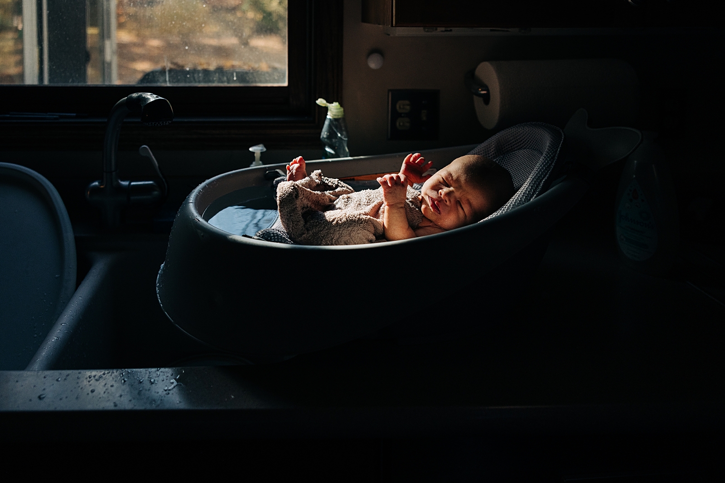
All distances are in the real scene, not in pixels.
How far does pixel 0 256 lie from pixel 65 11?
634 millimetres

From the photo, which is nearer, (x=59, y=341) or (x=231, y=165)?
(x=59, y=341)

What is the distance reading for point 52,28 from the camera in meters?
1.26

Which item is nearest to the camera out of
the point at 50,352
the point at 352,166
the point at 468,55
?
the point at 50,352

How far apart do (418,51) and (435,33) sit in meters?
0.09

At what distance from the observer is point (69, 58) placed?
1.28m

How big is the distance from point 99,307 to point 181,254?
0.37m

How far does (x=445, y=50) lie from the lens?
4.15 feet

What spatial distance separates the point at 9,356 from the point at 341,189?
0.58m

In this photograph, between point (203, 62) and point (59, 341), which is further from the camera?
point (203, 62)

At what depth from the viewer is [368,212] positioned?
87 cm

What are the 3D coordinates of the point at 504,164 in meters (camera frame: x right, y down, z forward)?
(0.24, -0.13, 0.94)

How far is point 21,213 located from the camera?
3.34ft

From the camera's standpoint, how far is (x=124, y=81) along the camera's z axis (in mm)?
1302

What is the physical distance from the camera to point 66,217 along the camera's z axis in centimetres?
104

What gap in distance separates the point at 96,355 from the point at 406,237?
21.9 inches

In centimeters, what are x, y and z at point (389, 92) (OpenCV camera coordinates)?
(6, -34, 127)

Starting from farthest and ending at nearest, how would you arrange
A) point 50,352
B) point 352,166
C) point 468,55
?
1. point 468,55
2. point 352,166
3. point 50,352

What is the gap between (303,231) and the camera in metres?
0.83

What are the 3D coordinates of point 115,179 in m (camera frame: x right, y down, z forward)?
(-0.49, -0.13, 1.11)

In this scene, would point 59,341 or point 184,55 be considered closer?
point 59,341

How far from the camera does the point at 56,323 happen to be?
0.81 m

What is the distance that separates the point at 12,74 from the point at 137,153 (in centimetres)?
36
